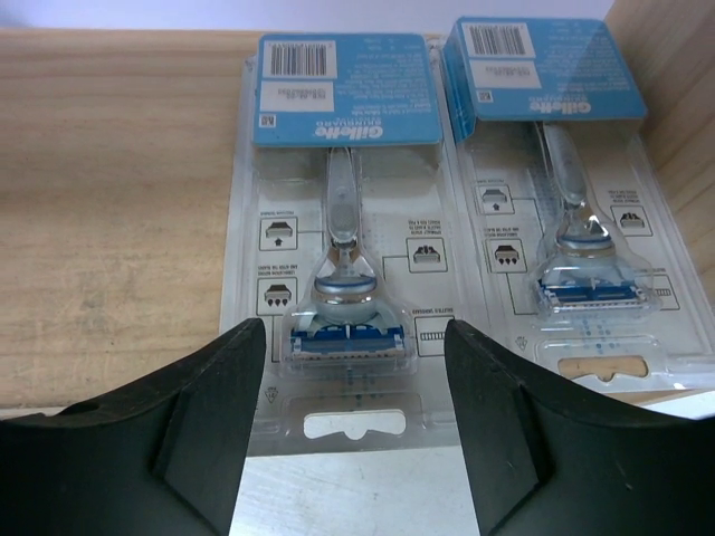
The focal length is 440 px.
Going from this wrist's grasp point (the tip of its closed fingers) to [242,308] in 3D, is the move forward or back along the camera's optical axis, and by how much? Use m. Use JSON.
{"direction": "forward", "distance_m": 0.023}

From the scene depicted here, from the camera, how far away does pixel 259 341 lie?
142 millimetres

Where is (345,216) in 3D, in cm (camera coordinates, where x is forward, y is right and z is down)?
(17.3, -0.4, -2.0)

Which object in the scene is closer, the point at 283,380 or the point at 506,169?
the point at 283,380

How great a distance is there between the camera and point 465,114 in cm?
20.9

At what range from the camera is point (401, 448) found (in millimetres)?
153

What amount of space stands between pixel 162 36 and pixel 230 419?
22.2 centimetres

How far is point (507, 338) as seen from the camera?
0.17 metres

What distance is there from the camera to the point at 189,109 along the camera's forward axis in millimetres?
216

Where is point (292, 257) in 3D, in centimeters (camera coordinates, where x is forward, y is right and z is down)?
(18.3, -2.6, -0.4)

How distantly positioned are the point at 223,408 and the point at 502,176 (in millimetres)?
161

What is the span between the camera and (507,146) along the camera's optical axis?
0.21 meters

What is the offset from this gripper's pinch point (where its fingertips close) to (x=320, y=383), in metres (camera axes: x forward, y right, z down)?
(0.011, -0.010, 0.024)

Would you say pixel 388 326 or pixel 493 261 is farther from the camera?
pixel 493 261

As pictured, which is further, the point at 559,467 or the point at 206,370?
the point at 206,370

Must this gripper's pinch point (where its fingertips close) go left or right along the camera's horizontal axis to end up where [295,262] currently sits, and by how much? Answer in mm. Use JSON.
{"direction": "left", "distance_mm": 22}

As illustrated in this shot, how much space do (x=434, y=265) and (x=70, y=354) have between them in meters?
0.14

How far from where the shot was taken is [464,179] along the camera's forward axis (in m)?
0.20

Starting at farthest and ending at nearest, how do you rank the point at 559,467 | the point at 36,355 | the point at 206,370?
1. the point at 36,355
2. the point at 206,370
3. the point at 559,467

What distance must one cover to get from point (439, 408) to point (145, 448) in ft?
0.37

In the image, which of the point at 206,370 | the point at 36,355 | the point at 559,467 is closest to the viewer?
the point at 559,467

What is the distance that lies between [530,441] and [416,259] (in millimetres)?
117

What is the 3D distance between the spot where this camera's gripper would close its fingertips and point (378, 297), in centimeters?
2.0

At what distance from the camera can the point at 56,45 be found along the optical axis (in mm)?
230

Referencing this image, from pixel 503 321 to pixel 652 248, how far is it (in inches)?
3.20

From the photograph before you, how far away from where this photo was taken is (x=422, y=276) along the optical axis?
0.600ft

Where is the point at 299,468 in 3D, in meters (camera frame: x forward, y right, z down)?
(0.343, -0.043, 0.158)
